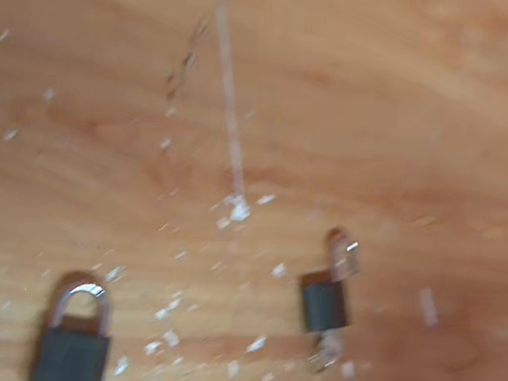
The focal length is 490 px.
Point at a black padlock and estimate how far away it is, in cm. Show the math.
Pixel: (323, 285)
Opposite edges: (315, 360), (336, 229)
Size in pixels = sqrt((336 - 315)**2 + (360 - 229)**2) = 133 px
Actual size ~ 8.4 cm
Distance from the camera = focal length * actual size / size in pixels = 490 * 8.4 / 133 = 30.9 cm
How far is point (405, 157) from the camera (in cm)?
39.3
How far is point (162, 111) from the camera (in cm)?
28.7
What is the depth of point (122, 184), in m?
0.268
